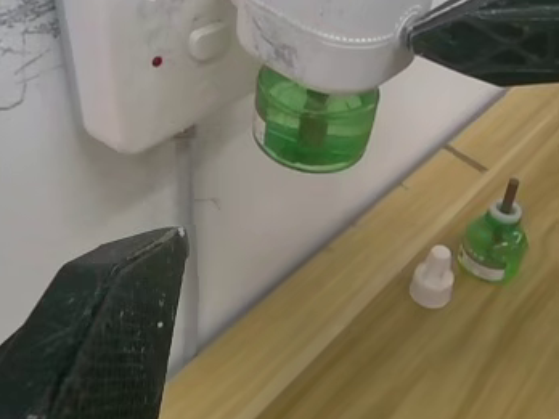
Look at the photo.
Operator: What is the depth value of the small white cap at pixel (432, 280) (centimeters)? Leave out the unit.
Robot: 41.0
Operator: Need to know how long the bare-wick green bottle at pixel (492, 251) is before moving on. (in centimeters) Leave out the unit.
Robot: 7.0
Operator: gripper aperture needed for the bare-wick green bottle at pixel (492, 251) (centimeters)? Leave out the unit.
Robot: 3.8
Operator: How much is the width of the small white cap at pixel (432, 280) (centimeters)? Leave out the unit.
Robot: 2.6
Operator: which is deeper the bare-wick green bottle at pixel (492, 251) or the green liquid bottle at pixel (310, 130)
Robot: bare-wick green bottle
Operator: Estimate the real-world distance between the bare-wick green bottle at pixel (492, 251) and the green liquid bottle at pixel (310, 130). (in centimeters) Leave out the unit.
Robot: 24.9
